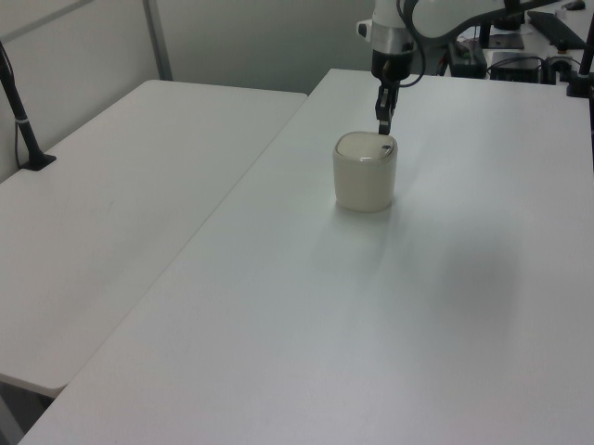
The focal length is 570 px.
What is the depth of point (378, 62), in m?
1.046
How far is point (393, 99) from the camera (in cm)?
109.5
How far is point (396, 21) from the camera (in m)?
0.981
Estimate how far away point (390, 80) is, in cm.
105.3
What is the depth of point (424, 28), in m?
0.878
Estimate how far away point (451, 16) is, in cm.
85.7
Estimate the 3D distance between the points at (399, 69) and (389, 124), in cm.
13.2
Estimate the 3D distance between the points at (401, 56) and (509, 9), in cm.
24.4
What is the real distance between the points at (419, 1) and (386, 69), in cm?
18.8
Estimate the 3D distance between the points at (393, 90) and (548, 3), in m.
0.324
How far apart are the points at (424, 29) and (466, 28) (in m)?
0.063
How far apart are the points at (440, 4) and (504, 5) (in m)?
0.092
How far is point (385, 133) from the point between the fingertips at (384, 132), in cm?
1.5
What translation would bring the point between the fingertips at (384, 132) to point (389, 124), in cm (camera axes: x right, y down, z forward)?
0.6, -1.1, -2.2
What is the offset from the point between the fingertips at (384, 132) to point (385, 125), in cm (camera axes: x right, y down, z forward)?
-0.2, -0.9, -2.6
